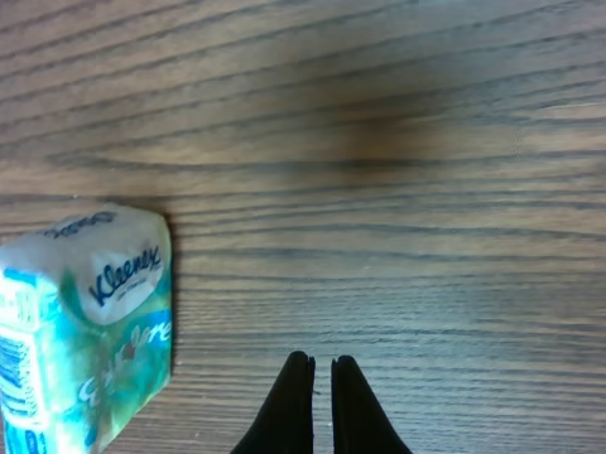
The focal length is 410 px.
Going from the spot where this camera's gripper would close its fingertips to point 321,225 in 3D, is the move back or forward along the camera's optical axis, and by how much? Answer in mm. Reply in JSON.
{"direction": "forward", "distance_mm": 44}

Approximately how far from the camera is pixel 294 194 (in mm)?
137

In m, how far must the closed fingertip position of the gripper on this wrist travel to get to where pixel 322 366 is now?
0.066

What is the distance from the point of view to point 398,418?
159 millimetres

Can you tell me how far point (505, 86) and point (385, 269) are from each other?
68mm

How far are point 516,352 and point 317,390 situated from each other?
0.076m

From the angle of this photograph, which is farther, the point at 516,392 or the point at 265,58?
the point at 516,392

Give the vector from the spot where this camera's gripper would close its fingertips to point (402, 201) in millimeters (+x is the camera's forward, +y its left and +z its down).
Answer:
(36, -25, -43)

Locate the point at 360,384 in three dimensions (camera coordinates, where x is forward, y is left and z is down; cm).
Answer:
(7.6, -1.1, 3.0)

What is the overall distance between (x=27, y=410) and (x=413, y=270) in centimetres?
11.9

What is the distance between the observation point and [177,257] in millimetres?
154

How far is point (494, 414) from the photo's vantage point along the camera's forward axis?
5.91 inches

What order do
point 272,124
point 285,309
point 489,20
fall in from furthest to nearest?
point 285,309 → point 272,124 → point 489,20

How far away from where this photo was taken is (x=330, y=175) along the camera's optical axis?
5.23 inches

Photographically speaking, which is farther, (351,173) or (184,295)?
(184,295)

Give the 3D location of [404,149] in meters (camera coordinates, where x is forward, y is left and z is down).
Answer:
(0.125, -0.032, -0.024)

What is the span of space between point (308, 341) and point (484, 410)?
0.236ft

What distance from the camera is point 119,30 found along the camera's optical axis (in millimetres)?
131

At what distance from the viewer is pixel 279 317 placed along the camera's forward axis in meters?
0.154

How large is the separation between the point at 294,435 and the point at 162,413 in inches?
5.66

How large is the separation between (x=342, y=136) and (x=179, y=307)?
0.297ft

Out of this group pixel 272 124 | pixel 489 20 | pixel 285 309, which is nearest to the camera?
pixel 489 20

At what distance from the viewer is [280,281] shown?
0.489 feet

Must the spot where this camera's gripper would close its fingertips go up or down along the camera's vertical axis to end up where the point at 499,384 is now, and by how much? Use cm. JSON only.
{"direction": "down", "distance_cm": 2.4}

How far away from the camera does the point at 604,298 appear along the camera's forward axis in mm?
128

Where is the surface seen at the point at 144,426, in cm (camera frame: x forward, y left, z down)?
(18.7, 7.0, 8.9)
